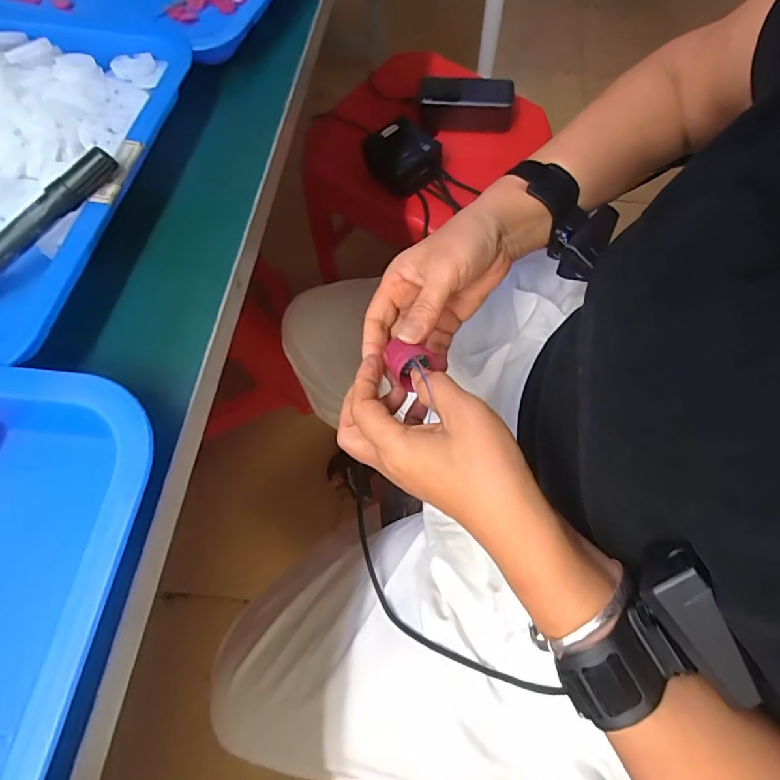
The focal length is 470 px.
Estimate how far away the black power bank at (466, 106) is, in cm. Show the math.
Edges: (416, 101), (515, 103)
Physical span ≈ 14.1 cm
Span in pixels = √((515 − 416)² + (103 − 101)²) = 99 px
Distance from the camera = focal length × physical span ÷ span in pixels = 470 × 14.1 ÷ 99 = 66.9 cm
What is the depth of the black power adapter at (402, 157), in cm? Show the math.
Edges: (371, 175), (437, 140)
Physical span ≈ 10.0 cm
Span in pixels = √((437 − 371)² + (175 − 140)²) = 75 px
Distance from the camera = focal length × physical span ÷ span in pixels = 470 × 10.0 ÷ 75 = 62.7 cm
